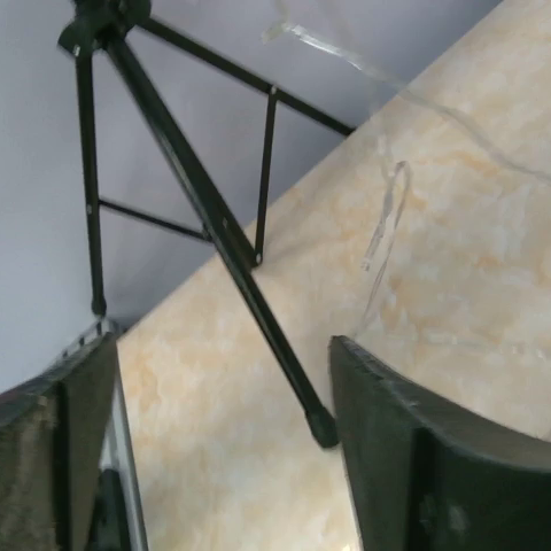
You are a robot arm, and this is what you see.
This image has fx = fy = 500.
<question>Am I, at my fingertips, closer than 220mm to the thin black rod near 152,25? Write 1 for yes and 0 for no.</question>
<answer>0</answer>
